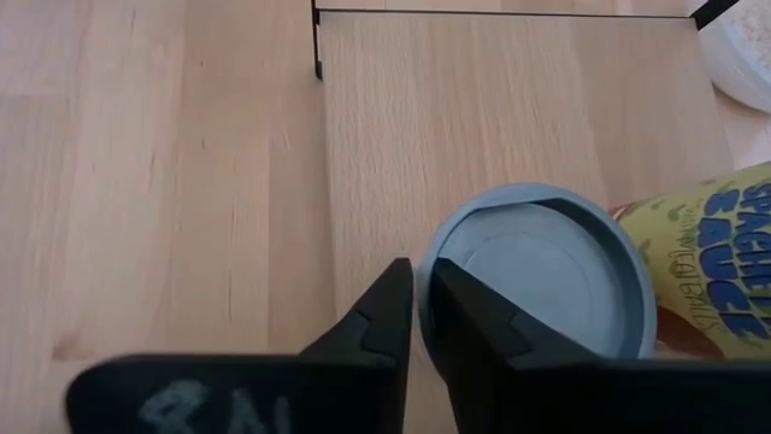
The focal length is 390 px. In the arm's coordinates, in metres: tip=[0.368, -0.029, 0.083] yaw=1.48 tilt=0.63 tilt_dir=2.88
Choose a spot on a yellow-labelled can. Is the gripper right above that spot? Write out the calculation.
Yellow-labelled can: pixel (711, 246)
Where the gripper would land: (388, 296)
Error right in the image ~ 0.081 m
Error up in the image ~ 0.009 m
Image right, in the arm's axes = (cos(yaw), sin(yaw)) = (cos(1.48), sin(1.48)) = (0.091, 0.996)
Image up, in the arm's axes = (-sin(yaw), cos(yaw)) = (-0.996, 0.091)
Move = error right * image right + error up * image up = 0.081 * (0.091, 0.996) + 0.009 * (-0.996, 0.091) = (-0.002, 0.081) m
Goal = tip + move = (0.368, -0.029) + (-0.002, 0.081) = (0.366, 0.052) m
Distance to move = sqrt((-0.002)**2 + 0.081**2) = 0.081 m
Lined up (within 0.02 m)? 0.081 >= 0.02, so no
